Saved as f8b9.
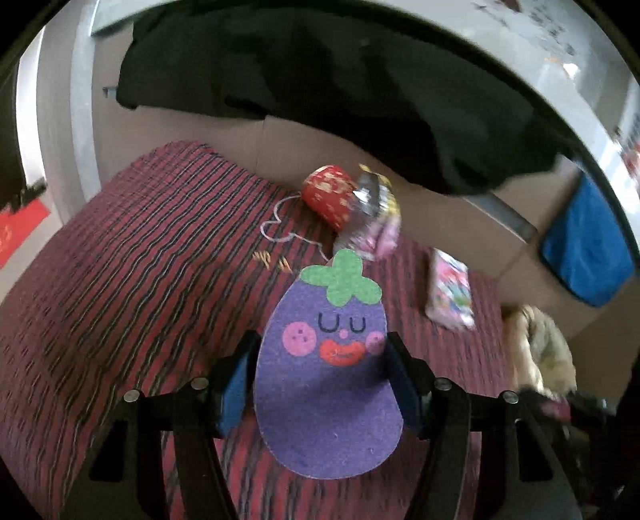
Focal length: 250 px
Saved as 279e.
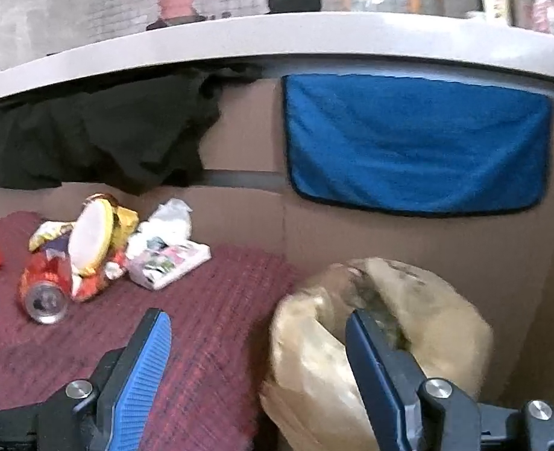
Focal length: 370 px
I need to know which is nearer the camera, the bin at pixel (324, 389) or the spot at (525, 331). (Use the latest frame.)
bin at pixel (324, 389)
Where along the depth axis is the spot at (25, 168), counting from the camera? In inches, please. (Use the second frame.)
23.8
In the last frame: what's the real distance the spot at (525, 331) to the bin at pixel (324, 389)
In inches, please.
16.2
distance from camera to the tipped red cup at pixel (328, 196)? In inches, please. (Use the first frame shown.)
10.4
